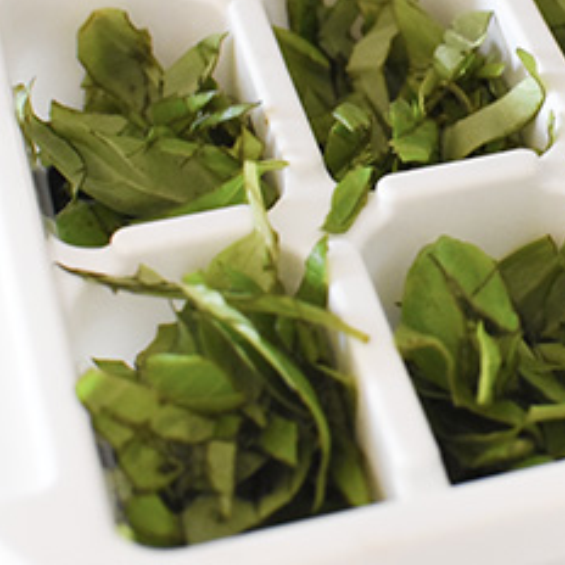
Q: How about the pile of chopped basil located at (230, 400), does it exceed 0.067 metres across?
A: nope
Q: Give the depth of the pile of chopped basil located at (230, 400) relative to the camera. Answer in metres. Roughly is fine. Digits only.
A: 0.32
